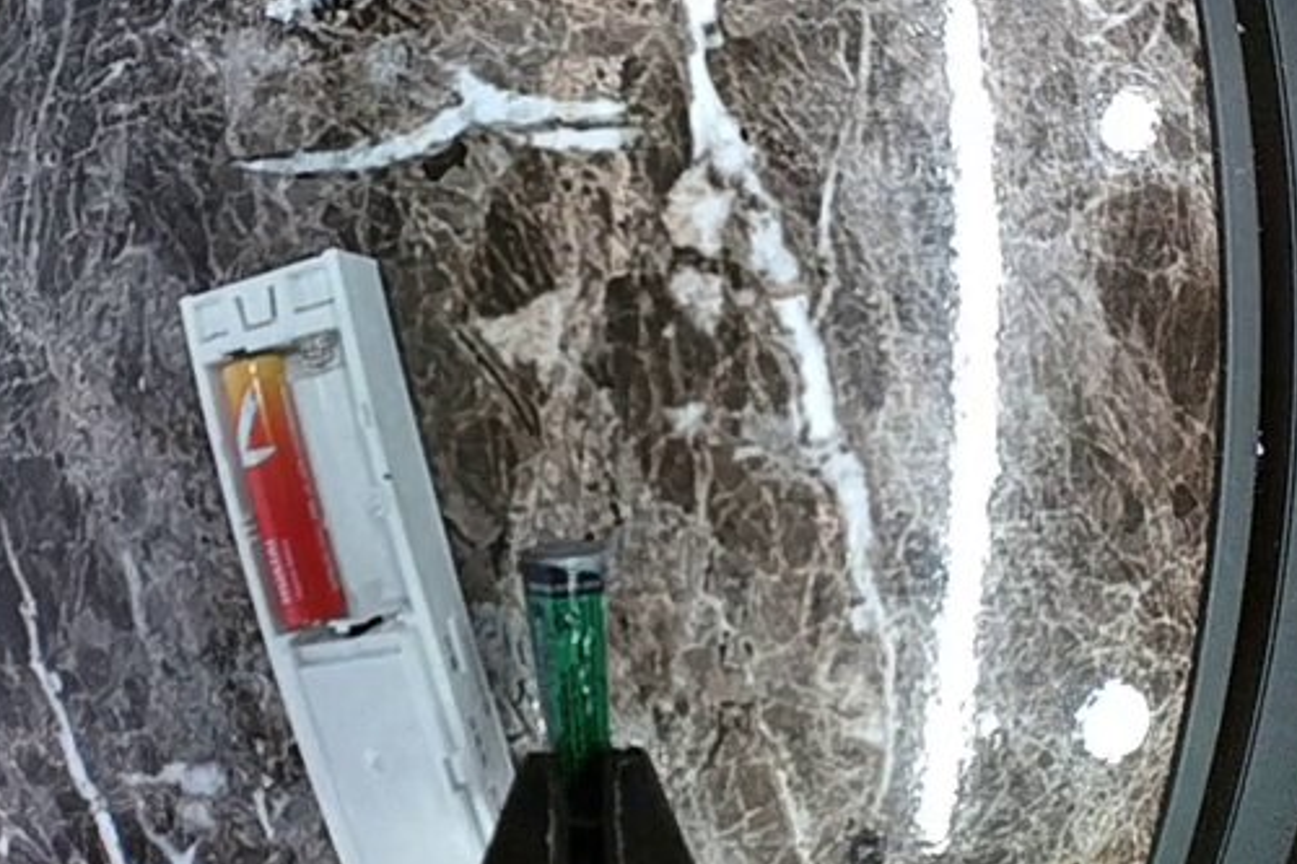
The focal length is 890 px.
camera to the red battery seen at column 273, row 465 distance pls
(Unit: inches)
5.2 inches
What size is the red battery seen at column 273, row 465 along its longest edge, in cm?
4.3 centimeters
